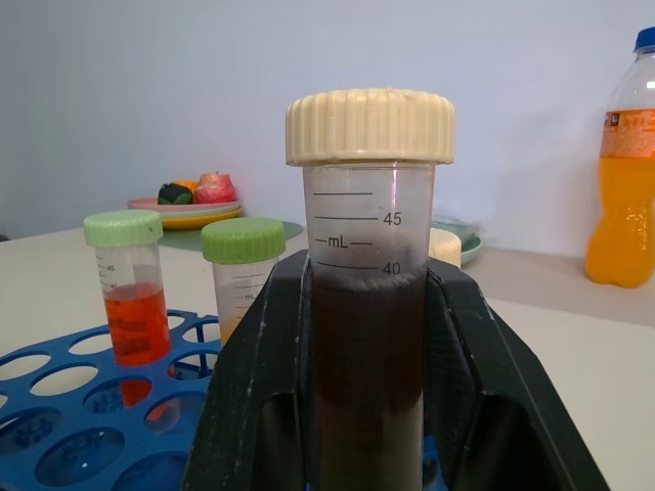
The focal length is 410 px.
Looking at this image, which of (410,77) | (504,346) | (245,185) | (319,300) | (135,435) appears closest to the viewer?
(504,346)

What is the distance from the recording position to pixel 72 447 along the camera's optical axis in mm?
142

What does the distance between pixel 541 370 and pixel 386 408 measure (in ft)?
0.11

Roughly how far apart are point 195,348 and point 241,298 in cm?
6.2

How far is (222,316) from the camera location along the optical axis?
0.544 feet

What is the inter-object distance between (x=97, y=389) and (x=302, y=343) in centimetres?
15.3

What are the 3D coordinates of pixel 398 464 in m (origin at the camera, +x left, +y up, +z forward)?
(-0.016, -0.049, 0.088)

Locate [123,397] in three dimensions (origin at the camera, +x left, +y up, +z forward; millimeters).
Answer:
(90, -68, 178)

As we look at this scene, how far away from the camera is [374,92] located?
0.07 meters

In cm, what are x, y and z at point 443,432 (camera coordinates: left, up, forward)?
(-2.1, -3.3, 7.0)

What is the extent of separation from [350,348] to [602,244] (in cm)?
46.1

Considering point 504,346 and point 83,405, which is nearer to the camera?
point 504,346

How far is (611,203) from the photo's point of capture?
0.42m

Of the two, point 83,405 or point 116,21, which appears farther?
point 116,21

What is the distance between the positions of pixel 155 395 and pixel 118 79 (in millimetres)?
862

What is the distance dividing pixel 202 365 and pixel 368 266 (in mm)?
153

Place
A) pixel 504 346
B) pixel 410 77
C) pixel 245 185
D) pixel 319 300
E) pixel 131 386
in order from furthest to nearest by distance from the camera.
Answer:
pixel 245 185, pixel 410 77, pixel 131 386, pixel 319 300, pixel 504 346

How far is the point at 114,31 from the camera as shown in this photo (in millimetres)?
808

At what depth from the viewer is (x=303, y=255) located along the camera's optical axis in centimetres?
9.3

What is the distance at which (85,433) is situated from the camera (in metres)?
0.14

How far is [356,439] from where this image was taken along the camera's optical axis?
0.09 metres

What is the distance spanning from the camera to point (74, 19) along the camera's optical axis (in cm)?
84.6

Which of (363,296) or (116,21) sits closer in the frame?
(363,296)
